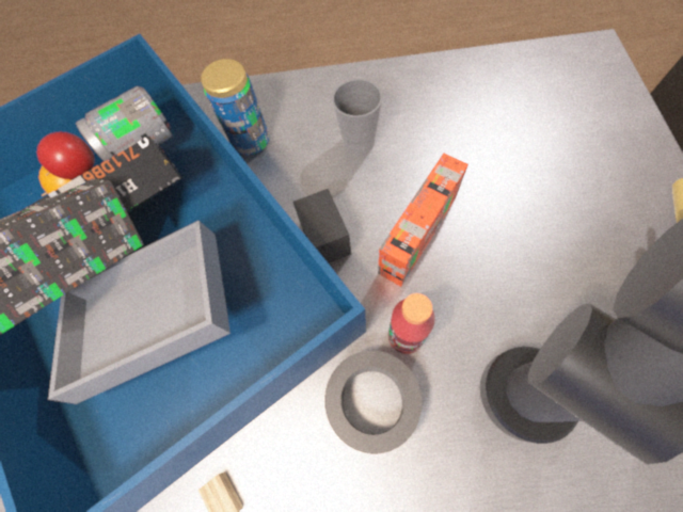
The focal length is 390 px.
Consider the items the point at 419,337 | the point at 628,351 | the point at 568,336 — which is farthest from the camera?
the point at 419,337

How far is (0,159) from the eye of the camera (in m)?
0.644

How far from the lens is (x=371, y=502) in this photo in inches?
18.09

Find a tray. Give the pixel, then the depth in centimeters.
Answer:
(139, 315), 49.9 centimeters

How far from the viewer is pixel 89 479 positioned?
486 mm

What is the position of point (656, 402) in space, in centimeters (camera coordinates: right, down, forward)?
(21.8, 10.1, 26.7)

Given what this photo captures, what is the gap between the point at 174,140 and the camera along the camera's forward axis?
2.290 feet

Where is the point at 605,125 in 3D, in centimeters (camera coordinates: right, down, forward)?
(44.3, -21.9, 64.8)

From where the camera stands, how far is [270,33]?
215.7cm

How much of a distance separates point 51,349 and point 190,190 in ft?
1.017

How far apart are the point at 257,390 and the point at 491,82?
0.654m

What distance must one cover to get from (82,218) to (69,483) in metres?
0.313

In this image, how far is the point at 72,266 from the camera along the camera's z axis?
44.7cm

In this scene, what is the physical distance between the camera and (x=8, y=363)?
49.1 cm

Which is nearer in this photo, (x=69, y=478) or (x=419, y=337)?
(x=419, y=337)

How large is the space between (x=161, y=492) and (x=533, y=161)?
0.713 m

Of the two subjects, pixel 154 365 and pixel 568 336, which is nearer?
pixel 568 336

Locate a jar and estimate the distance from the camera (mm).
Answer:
(124, 124), 574 mm

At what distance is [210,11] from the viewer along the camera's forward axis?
89.39 inches
